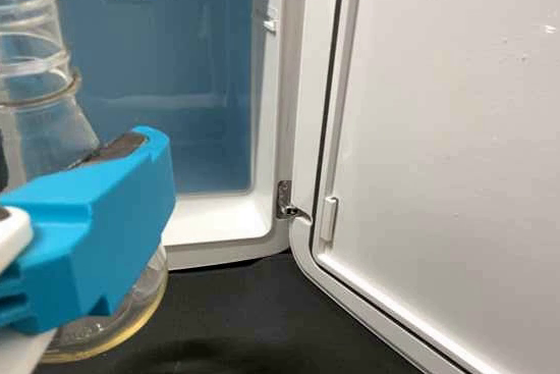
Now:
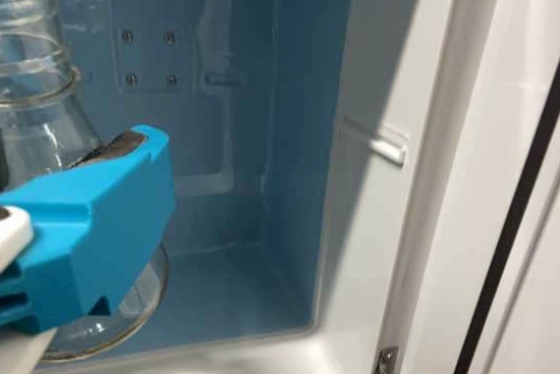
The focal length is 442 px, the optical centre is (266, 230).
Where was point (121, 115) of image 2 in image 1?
[106, 24]
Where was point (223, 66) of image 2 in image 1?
out of view
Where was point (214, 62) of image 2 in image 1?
out of view
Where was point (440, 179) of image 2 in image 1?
[298, 42]
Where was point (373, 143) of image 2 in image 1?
[265, 22]
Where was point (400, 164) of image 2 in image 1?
[274, 31]
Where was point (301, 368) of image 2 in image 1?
[235, 211]
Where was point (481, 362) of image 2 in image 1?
[325, 171]
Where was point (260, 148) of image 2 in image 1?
[221, 54]
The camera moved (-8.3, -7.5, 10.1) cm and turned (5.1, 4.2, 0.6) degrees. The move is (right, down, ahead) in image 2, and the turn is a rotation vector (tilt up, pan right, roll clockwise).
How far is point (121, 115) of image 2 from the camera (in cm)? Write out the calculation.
Same point in image 1: (106, 24)
Lens distortion: small
Without the rotation = (106, 24) rotated by (-5.1, -4.2, -0.6) degrees = (73, 67)
Disparity in x = 73 - 121 = -48 px
Pixels from centre = 73 - 266 = -193 px
Depth = (focal length * move right - pixels from centre * move ahead) / disparity = (442 * (-8.3) - (-193) * 10.1) / (-48) = (-3668.6 - (-1949.3)) / (-48) = -1719.3 / (-48) = 35.8 cm
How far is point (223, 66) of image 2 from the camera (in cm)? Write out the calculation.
Same point in image 1: out of view, so can't triangulate
Depth ≈ 36.2 cm
